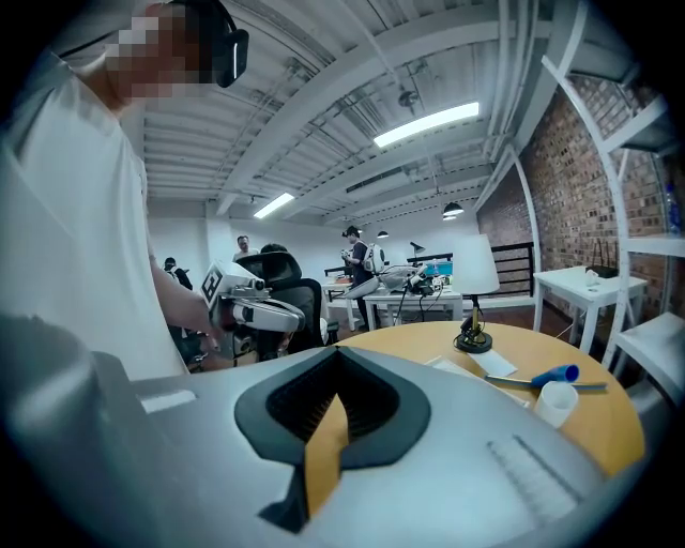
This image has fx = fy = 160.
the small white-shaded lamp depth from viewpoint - 42.4 cm
